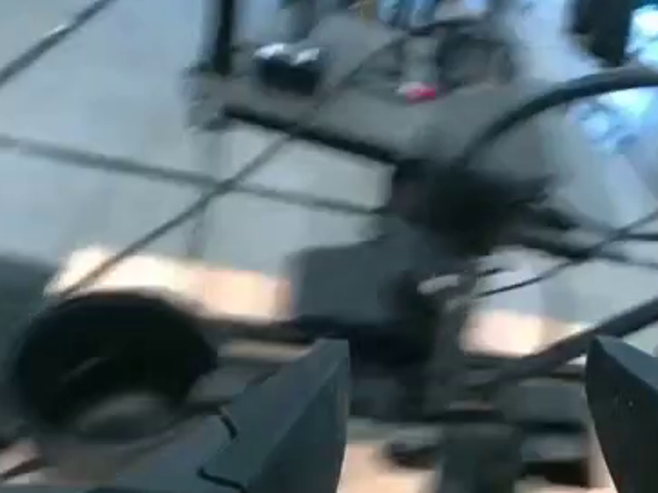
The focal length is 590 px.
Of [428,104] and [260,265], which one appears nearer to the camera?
[428,104]

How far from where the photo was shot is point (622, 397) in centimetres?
8.4

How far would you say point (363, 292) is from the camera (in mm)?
244

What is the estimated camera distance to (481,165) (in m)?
0.250

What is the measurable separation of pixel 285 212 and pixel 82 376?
1.876 meters

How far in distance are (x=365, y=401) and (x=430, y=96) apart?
91.0 cm

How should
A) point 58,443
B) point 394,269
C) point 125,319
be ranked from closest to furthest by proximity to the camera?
point 394,269, point 58,443, point 125,319

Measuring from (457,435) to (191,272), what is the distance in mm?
619

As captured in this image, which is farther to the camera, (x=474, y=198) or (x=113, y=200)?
(x=113, y=200)

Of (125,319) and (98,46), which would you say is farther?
(98,46)

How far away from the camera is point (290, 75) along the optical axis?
963mm

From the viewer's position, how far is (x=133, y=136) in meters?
2.691

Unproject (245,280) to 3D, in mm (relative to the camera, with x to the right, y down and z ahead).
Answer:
(-107, 45, 803)

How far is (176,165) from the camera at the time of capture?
101.14 inches

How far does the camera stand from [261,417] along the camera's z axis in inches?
2.97

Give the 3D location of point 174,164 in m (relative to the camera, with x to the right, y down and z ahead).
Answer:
(-0.630, -0.343, 2.565)

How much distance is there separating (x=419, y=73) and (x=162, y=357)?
787 millimetres

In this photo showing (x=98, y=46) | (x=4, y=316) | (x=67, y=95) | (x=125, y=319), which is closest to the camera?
(x=125, y=319)

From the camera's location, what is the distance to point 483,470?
0.221 m

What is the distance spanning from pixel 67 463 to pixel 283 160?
7.795 feet

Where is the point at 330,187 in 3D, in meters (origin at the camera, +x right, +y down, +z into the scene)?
(0.017, -0.263, 2.667)

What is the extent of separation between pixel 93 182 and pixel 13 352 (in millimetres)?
2010

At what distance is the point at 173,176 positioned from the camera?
2495mm
